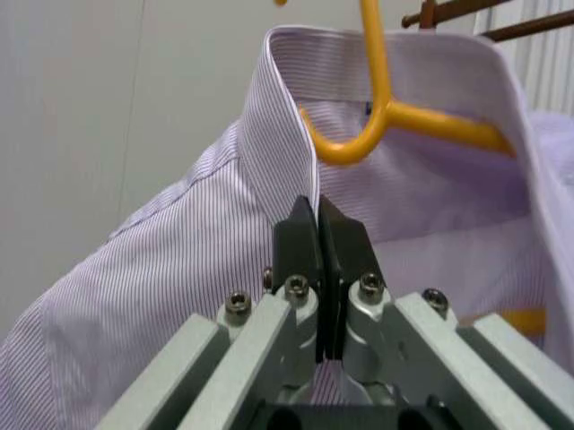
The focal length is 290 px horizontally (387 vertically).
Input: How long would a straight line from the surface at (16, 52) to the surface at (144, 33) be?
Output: Around 7.3 inches.
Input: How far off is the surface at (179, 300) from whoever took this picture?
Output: Around 6.5 inches.
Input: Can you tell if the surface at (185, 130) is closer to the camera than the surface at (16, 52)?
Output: No.
